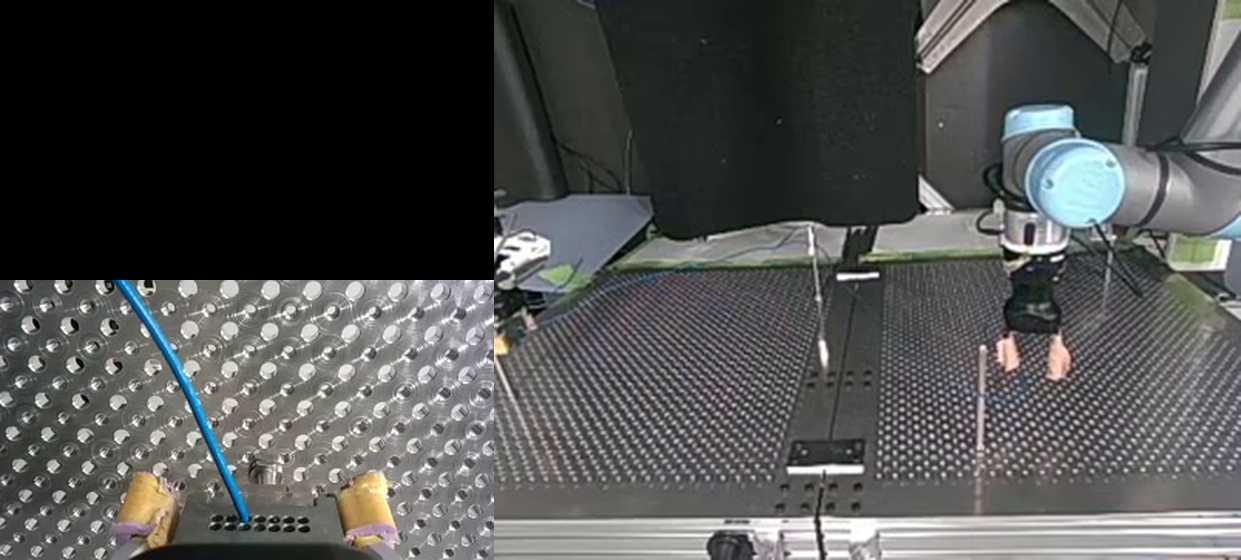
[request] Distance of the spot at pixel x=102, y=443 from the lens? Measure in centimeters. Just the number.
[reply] 26
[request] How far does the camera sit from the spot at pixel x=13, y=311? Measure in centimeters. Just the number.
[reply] 23
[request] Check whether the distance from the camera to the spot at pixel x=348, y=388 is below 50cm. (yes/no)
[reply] Yes.
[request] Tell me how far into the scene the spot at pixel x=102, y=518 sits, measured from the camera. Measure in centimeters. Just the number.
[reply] 28
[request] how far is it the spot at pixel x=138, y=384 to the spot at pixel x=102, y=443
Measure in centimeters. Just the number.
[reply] 4
